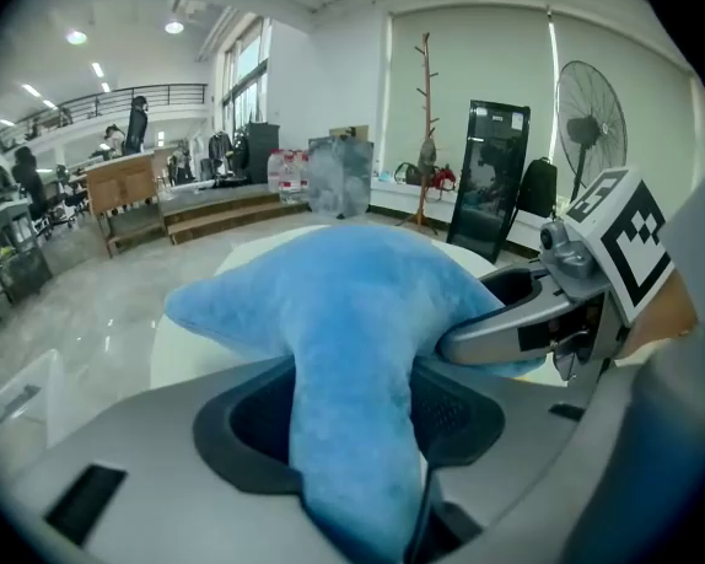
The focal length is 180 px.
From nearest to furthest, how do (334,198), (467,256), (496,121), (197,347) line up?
(197,347), (467,256), (496,121), (334,198)

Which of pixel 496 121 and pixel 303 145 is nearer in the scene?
pixel 496 121

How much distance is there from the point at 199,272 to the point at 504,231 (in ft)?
6.164

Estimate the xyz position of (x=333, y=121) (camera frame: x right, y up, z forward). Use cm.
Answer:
(-23.0, 201.9, 184.2)

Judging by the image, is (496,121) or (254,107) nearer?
(496,121)

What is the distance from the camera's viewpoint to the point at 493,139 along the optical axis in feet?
2.609

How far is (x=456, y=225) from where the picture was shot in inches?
46.96

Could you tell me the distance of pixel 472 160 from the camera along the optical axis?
0.935 meters

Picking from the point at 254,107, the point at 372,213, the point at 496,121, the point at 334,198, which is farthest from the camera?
the point at 254,107

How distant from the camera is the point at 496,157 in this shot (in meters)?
0.838

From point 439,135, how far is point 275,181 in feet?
6.203

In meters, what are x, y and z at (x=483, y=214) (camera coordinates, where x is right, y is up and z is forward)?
(0.880, 0.434, 1.050)

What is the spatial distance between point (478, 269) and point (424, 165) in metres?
1.061

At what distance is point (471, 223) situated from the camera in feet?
3.692

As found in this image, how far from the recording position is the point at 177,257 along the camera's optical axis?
96.3 centimetres

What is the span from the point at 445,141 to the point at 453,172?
330 mm

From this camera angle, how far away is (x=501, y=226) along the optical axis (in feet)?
3.305

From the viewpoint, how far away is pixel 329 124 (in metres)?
1.900

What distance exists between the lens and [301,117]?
6.802 ft

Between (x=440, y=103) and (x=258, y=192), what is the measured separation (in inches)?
87.20

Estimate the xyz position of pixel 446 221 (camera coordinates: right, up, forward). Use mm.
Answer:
(934, 582, 1671)

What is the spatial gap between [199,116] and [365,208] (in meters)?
6.887
